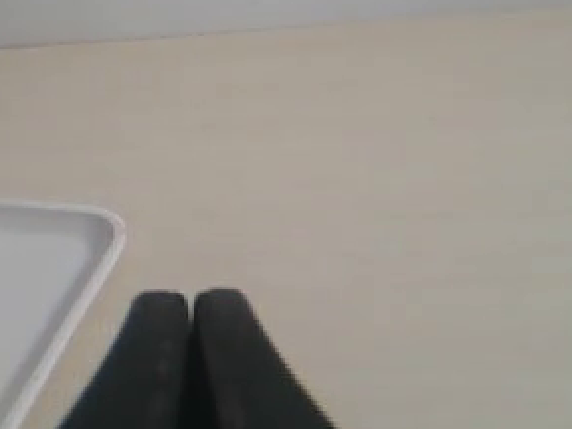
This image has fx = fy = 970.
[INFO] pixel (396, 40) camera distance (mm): 679
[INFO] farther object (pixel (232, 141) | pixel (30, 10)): pixel (30, 10)
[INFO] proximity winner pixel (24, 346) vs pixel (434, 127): pixel (24, 346)
